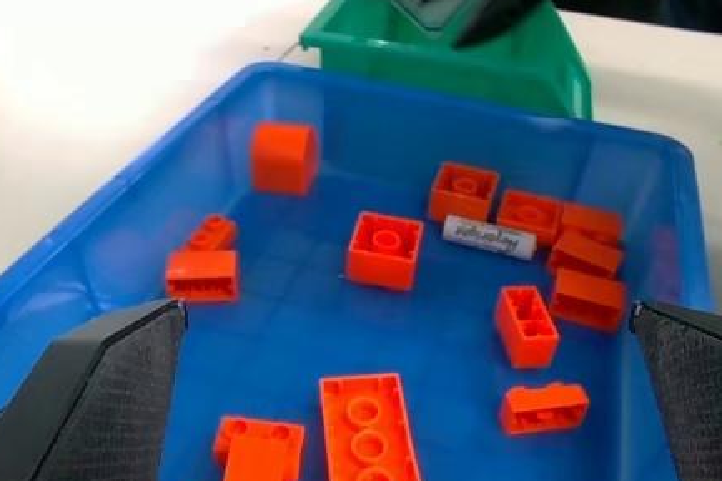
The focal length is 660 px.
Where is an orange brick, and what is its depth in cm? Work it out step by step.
Position in the image: (375, 478)
Edges: (326, 459), (412, 451)
Apparent span = √((412 - 326)² + (459 - 451)²) = 86 px
Real span ≈ 3.0 cm
Depth = focal length × real span / apparent span = 660 × 3.0 / 86 = 23.0 cm
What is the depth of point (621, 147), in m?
0.321
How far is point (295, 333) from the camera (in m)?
0.282
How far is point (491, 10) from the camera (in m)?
0.359
